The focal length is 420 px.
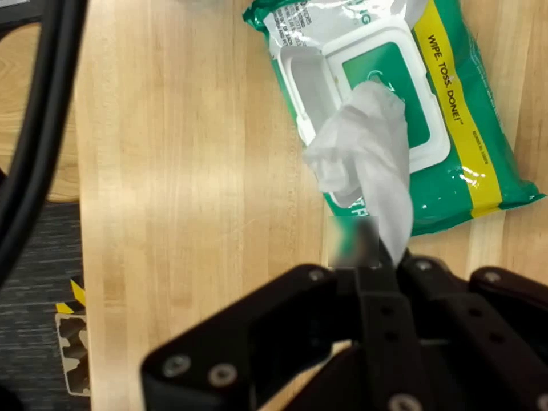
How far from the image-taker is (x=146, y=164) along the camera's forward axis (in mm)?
445

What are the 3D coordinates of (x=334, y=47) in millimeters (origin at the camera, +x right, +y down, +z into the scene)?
(46, -120, 316)

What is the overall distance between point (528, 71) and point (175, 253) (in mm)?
373

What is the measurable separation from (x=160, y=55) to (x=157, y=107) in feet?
0.165

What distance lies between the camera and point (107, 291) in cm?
48.9

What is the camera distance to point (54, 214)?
1.837 metres

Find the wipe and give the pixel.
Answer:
(379,143)

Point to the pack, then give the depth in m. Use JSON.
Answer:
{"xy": [450, 114], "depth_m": 0.306}

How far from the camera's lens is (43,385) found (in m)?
2.028

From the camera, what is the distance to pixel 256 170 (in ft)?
1.344

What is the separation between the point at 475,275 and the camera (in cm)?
12.1

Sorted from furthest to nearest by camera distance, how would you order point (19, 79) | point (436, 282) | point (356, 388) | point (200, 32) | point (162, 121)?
1. point (19, 79)
2. point (162, 121)
3. point (200, 32)
4. point (436, 282)
5. point (356, 388)

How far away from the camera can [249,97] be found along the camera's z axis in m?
0.399

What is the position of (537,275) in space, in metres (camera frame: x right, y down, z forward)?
(0.234, 0.062, 0.357)

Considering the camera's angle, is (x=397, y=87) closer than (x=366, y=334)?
No

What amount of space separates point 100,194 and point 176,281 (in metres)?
0.125

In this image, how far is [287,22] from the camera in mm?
322

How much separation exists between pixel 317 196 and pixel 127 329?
273 millimetres

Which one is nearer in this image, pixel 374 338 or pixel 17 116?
pixel 374 338
